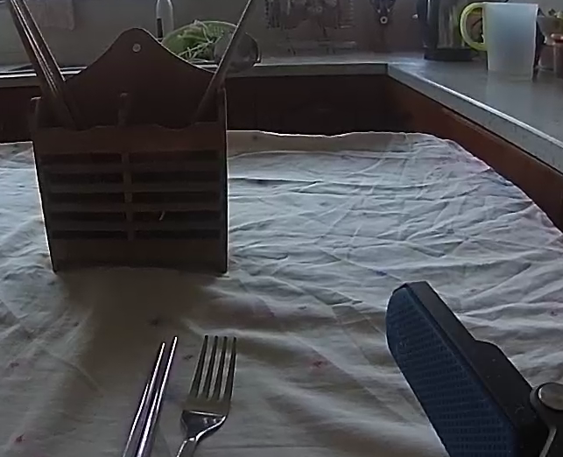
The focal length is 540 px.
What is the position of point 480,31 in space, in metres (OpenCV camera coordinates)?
(0.466, -0.411, 1.103)

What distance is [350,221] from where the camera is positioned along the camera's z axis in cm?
50.4

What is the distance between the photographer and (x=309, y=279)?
40.2 centimetres

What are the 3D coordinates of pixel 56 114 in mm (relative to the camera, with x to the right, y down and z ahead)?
(-174, -87, 387)

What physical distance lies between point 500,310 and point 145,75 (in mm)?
324

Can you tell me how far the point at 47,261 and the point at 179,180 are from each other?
0.14 metres

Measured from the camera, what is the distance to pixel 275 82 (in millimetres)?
1382

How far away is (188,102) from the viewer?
42.2 cm

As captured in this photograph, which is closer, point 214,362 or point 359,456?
point 359,456

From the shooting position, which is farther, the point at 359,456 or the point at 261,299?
the point at 261,299

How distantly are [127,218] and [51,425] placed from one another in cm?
18.9

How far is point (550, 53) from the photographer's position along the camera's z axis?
3.581 ft

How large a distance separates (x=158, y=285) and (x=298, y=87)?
108.9 centimetres

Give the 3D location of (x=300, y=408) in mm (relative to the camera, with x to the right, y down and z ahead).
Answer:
(13, 93, 269)

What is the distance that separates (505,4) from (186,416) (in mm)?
1075

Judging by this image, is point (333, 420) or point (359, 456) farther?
point (333, 420)

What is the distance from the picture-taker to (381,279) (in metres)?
0.40

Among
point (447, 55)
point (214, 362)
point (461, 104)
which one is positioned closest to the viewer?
point (214, 362)

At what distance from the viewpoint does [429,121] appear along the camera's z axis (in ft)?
3.42

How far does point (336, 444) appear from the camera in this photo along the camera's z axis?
24.4 centimetres

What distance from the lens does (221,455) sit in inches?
9.30

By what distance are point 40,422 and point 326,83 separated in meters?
1.26

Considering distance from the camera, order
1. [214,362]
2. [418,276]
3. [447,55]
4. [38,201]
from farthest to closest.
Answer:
1. [447,55]
2. [38,201]
3. [418,276]
4. [214,362]
